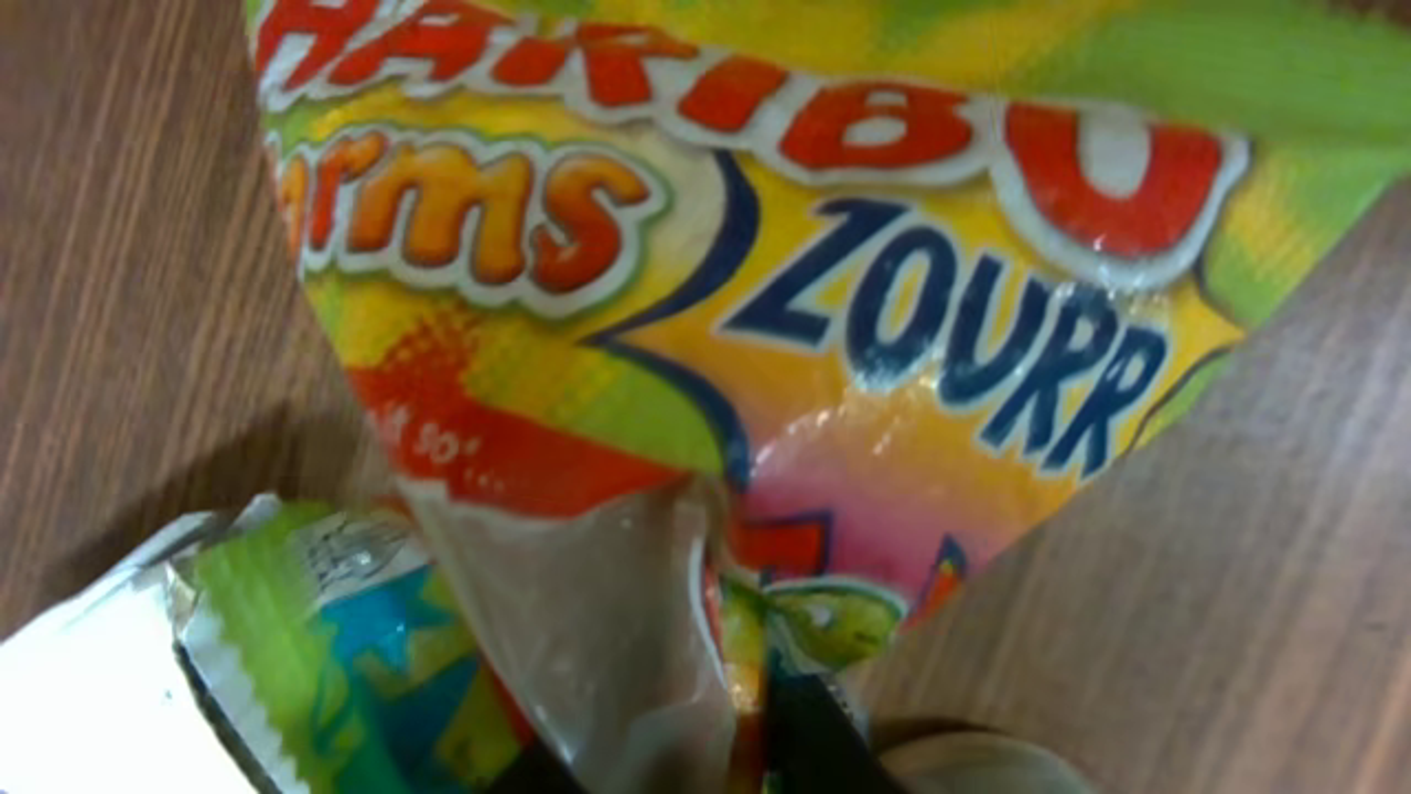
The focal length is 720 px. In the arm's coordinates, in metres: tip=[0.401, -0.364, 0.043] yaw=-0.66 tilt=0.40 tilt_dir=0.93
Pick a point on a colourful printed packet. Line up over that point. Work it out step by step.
Colourful printed packet: at (781, 272)
Going straight down, the gripper lands at: (697, 657)
Error right in the image ≈ 0.014 m
Error up in the image ≈ 0.055 m
Image right, in the arm's axes = (cos(yaw), sin(yaw)) = (cos(-0.66), sin(-0.66)) = (0.790, -0.613)
Image up, in the arm's axes = (-sin(yaw), cos(yaw)) = (0.613, 0.790)
Move = error right * image right + error up * image up = 0.014 * (0.790, -0.613) + 0.055 * (0.613, 0.790) = (0.045, 0.035) m
New position = tip + move = (0.401, -0.364) + (0.045, 0.035) = (0.446, -0.329) m
Length of the move = sqrt(0.045^2 + 0.035^2) = 0.057 m
Lined up before moving (within 0.02 m)? 0.057 >= 0.02, so no
